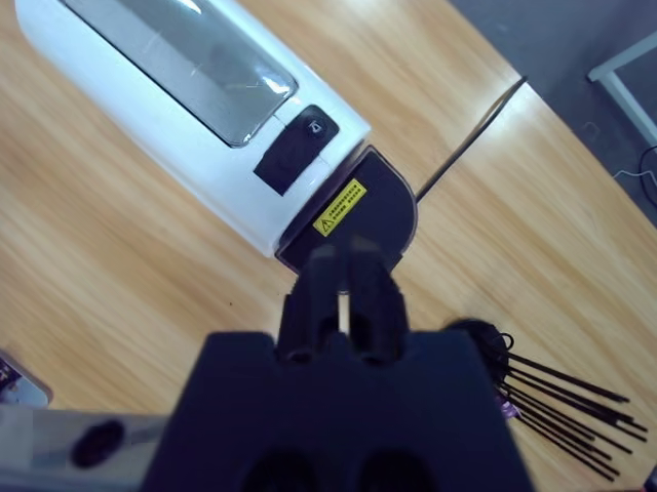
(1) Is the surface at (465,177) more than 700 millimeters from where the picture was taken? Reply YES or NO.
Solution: NO.
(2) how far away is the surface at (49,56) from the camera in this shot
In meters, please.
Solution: 0.166
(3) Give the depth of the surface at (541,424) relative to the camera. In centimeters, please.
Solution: 42.8
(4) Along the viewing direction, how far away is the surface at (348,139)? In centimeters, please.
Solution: 16.4
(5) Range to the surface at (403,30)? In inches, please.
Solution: 15.8
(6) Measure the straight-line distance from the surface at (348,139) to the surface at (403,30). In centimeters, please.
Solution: 34.8
